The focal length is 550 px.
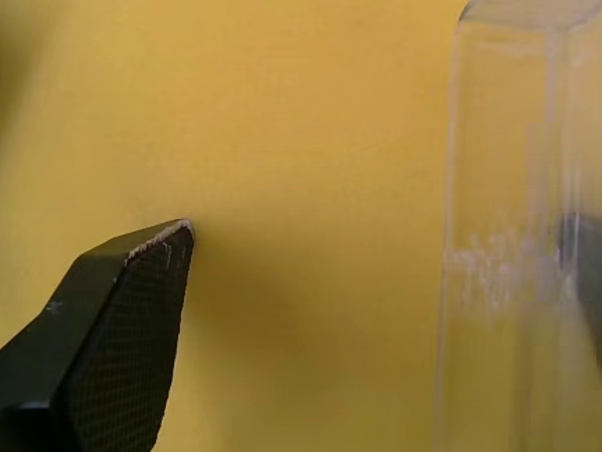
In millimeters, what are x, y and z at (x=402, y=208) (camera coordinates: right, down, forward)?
(19, -3, 101)

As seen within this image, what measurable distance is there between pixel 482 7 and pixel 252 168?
51 mm

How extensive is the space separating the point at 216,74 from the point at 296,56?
0.02 m

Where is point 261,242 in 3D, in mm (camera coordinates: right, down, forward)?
(-7, 3, 104)

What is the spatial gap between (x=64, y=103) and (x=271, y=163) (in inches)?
1.66

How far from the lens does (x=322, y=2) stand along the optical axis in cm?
10.2

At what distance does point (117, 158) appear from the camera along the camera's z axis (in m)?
0.11

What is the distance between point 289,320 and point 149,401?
3.0 cm

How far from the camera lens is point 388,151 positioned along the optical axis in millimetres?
101

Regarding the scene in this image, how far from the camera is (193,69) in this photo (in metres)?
0.10

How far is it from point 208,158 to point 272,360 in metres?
0.04

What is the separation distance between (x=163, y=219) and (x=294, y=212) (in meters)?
0.03

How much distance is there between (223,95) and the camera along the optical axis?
104mm

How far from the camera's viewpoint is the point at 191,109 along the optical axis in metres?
0.10

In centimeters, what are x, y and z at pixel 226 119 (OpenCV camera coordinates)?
(-1.4, -2.0, 10.4)

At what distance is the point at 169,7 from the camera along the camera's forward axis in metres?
0.10

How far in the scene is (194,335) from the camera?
104mm

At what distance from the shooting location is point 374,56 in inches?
3.99
